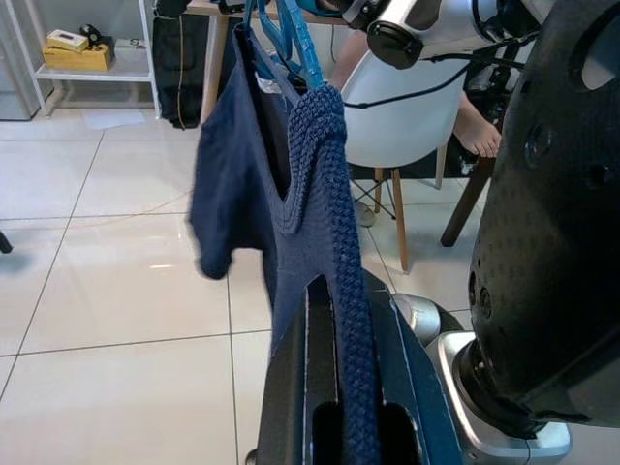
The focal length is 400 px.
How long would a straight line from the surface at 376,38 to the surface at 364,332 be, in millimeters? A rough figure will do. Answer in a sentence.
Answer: The distance separating the surface at 376,38 and the surface at 364,332 is roughly 423 mm.
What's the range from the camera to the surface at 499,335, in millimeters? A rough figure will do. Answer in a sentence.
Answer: By my estimate, the surface at 499,335 is 273 mm from the camera.
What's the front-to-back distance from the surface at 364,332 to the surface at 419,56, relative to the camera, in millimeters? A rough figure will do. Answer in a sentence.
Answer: In this image, the surface at 419,56 is behind the surface at 364,332 by roughly 359 mm.
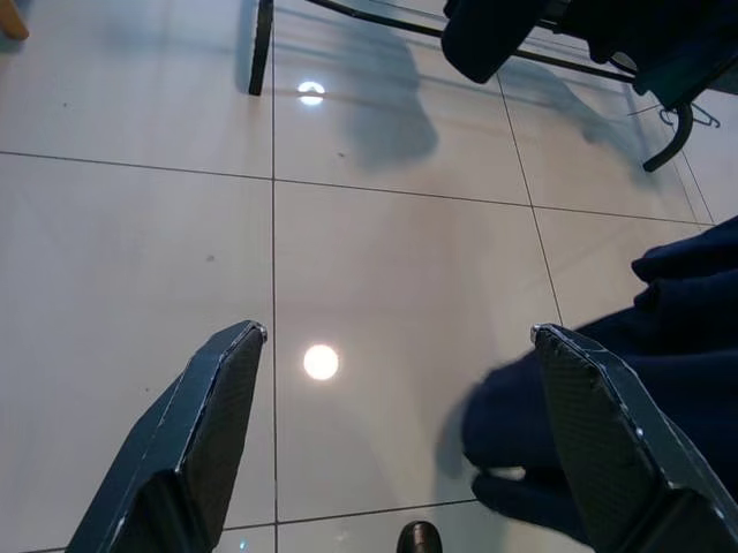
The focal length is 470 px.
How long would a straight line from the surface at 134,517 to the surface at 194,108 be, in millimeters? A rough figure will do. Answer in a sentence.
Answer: The distance separating the surface at 134,517 and the surface at 194,108 is roughly 928 mm.
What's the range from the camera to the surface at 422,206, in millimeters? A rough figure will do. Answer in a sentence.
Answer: By my estimate, the surface at 422,206 is 918 mm from the camera.
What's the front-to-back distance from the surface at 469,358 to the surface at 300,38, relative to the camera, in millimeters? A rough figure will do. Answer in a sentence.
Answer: In this image, the surface at 300,38 is behind the surface at 469,358 by roughly 210 mm.
